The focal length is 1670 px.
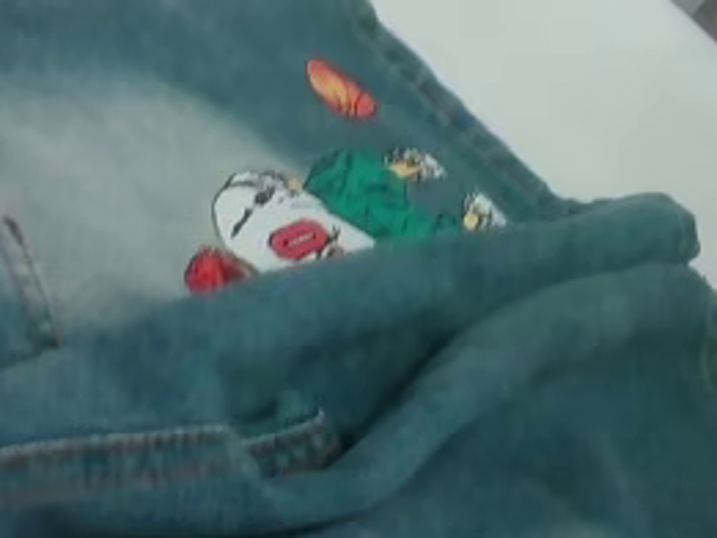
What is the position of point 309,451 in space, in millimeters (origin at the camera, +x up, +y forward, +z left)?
(-39, 362, 10)

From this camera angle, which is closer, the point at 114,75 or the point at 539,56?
the point at 114,75

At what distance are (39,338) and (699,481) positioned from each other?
0.189 m

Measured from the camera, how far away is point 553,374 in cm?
42.9

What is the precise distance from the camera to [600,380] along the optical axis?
0.443 meters

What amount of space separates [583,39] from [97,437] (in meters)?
0.476

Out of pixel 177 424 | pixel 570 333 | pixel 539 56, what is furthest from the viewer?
pixel 539 56

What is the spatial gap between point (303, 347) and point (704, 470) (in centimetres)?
13.9

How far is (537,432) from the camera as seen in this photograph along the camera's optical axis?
41.9 cm

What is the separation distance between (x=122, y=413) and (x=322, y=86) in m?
0.234

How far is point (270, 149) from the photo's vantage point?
0.488 meters

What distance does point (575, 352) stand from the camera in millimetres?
434

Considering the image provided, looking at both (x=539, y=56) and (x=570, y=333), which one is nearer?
(x=570, y=333)

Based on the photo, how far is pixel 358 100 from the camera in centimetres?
54.9

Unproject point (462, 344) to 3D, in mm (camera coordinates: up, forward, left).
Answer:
(-19, 410, -26)

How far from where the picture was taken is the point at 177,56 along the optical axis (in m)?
0.496

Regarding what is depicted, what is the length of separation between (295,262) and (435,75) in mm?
161

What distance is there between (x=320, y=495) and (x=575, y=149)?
32.1 cm

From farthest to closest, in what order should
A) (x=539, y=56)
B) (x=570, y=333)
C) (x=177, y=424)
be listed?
1. (x=539, y=56)
2. (x=570, y=333)
3. (x=177, y=424)

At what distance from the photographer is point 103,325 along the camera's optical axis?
1.238 feet

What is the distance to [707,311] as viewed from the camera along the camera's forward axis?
480 millimetres

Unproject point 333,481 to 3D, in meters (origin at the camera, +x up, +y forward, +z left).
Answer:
(-0.045, 0.354, 0.005)

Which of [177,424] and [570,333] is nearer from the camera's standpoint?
[177,424]
